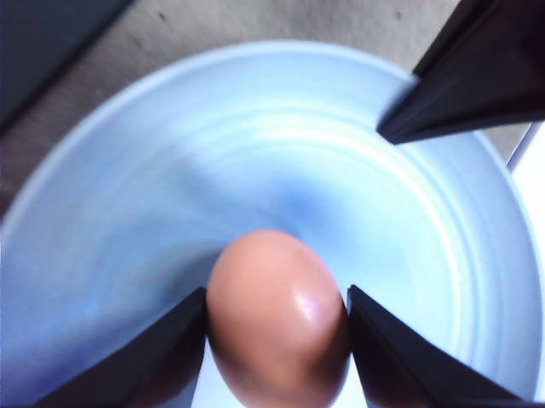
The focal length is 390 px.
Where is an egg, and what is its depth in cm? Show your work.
Position in the image: (278, 337)
Edge pixels: (208, 322), (346, 316)
Size in the image = √((346 − 208)² + (322 − 316)²) = 138 px
Physical size ≈ 4.0 cm
Depth = focal length × physical size / size in the image = 390 × 4.0 / 138 = 11.3 cm
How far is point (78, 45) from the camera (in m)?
0.248
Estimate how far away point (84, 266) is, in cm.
14.7
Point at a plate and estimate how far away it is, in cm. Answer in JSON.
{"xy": [241, 139], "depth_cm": 16.4}
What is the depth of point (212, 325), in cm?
11.0
